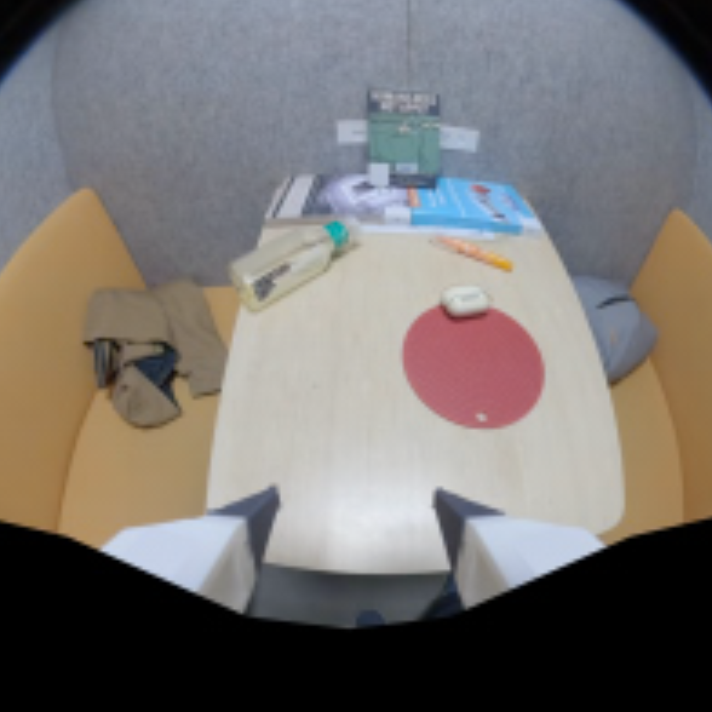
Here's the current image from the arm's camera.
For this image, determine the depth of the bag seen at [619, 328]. Approximately 0.526 m
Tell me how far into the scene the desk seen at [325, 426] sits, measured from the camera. Approximately 0.308 m
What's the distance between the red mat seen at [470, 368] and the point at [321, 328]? Approximately 0.182 m
